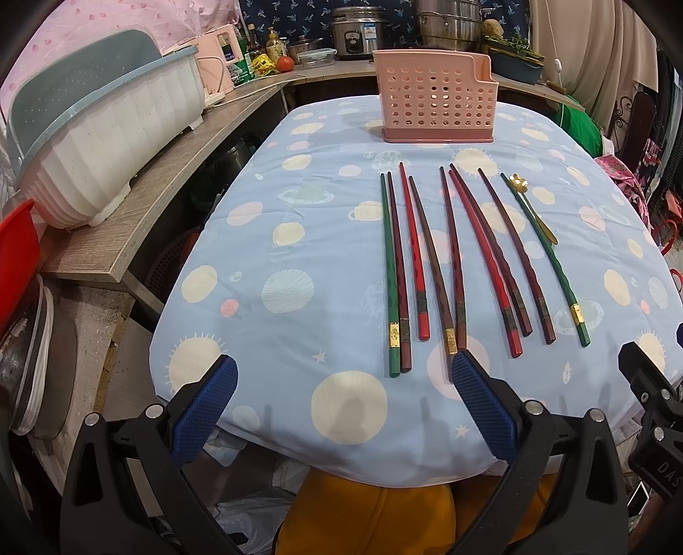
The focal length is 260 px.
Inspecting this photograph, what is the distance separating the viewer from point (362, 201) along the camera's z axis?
0.924 feet

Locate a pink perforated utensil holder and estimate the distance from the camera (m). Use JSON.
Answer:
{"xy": [435, 102], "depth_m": 0.295}

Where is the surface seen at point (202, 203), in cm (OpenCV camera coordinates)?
(-39.0, -20.4, 64.2)

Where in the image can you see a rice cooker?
(356, 33)

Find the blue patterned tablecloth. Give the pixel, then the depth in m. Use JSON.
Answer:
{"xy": [298, 213], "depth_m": 0.286}

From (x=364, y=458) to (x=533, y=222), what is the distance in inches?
10.86

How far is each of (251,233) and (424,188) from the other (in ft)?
0.672

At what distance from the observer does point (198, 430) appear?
70mm

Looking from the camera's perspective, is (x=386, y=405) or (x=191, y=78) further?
(x=191, y=78)

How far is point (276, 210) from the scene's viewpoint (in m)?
0.295

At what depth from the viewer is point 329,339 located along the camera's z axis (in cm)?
19.4

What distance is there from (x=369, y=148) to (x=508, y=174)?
0.203 m

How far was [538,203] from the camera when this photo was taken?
24.4cm

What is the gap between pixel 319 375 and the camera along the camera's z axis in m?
0.178

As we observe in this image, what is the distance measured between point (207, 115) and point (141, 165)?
0.255 meters

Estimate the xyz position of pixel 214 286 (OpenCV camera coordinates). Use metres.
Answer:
(-0.129, 0.010, 0.242)

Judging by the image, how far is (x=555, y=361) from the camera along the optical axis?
0.481 ft

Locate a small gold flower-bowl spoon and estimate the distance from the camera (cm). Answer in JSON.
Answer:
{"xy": [533, 205], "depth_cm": 24.5}

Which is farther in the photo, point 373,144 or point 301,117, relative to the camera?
point 301,117

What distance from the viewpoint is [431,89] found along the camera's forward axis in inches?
11.03

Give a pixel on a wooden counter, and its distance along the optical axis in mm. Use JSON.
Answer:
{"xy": [170, 192], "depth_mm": 269}

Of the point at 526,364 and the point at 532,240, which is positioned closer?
the point at 526,364
